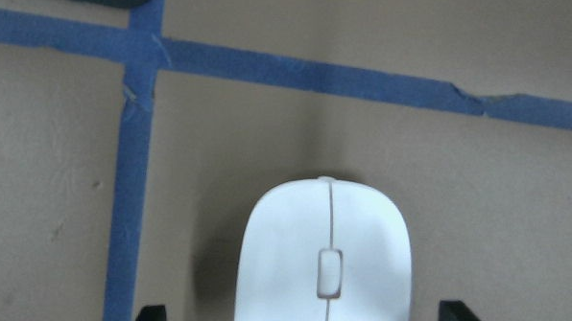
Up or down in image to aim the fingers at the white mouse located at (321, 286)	up
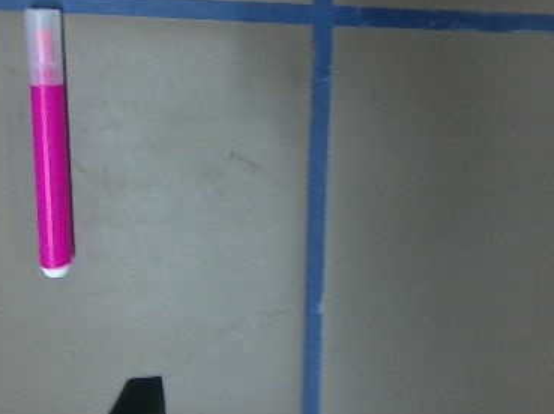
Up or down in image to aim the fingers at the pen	up
